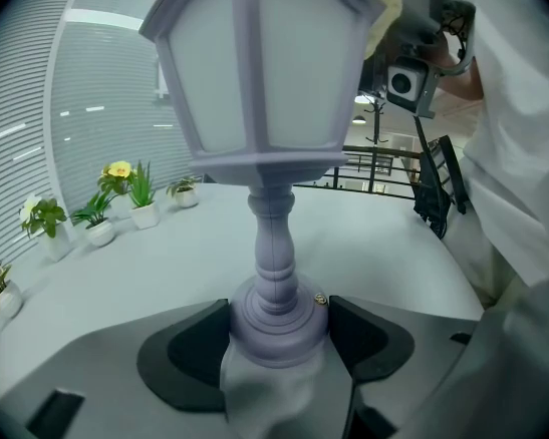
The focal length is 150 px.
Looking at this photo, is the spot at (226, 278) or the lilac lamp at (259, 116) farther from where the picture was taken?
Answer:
The spot at (226, 278) is more distant.
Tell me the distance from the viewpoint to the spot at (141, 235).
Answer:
About 0.240 m from the camera.
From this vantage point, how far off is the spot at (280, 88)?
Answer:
Approximately 0.035 m.
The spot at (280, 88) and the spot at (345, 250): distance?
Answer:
They're about 0.187 m apart.
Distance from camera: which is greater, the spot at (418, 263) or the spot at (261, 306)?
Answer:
It would be the spot at (418, 263).
